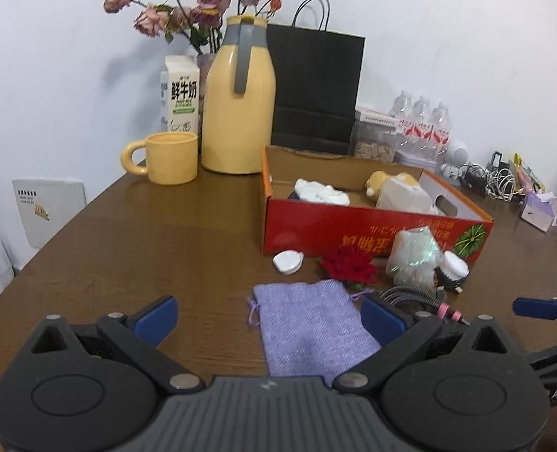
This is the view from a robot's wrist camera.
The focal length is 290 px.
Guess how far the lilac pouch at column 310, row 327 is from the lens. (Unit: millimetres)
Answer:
231 millimetres
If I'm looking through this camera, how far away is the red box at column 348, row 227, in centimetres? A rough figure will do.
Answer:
31 centimetres
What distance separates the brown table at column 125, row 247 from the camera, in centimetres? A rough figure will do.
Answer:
30 centimetres
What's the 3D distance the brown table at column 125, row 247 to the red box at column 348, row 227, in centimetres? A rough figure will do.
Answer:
26 centimetres
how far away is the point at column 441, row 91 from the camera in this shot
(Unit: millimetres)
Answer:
674 millimetres
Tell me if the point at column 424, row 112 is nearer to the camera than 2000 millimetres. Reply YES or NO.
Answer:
YES
